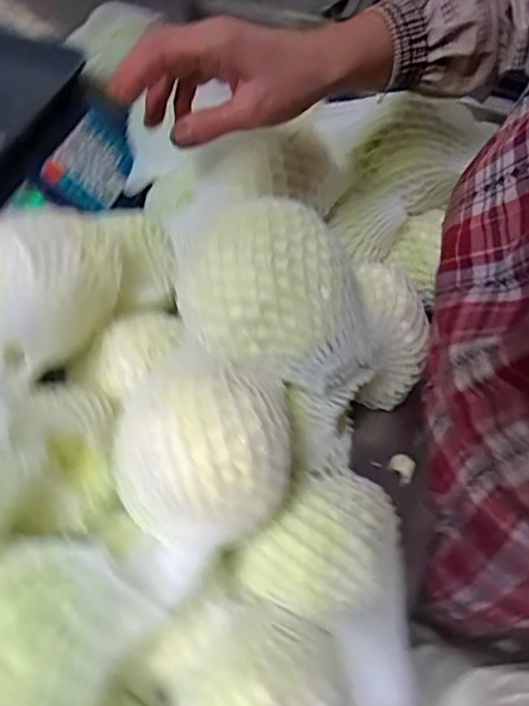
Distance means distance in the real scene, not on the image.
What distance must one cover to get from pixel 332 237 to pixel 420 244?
0.153m

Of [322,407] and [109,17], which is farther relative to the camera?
[109,17]

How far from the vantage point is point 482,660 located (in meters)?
0.492

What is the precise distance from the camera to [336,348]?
0.431 m

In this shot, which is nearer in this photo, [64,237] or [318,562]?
[318,562]

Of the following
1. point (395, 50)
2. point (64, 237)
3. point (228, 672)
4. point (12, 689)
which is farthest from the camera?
point (64, 237)

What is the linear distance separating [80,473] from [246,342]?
0.148 metres

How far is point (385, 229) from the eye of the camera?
557 millimetres

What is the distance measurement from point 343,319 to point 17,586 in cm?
27.9

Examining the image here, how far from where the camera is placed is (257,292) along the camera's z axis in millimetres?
409

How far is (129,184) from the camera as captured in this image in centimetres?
62.9

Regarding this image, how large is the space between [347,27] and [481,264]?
0.638 feet

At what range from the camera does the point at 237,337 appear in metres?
0.412

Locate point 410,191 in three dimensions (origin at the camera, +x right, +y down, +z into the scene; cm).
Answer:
(14.0, -15.4, 54.0)

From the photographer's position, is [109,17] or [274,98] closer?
[274,98]

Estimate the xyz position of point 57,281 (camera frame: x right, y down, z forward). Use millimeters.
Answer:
(-158, -55, 432)

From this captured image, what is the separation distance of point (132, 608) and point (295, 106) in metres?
0.336

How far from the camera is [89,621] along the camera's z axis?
31.5 cm

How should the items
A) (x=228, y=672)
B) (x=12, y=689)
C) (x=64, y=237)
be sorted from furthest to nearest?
1. (x=64, y=237)
2. (x=228, y=672)
3. (x=12, y=689)

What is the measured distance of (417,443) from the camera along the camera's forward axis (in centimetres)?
56.3

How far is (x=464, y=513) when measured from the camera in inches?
17.83

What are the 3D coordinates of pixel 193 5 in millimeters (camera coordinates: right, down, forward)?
(-88, -432, 702)

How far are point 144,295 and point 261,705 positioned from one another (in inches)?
13.20
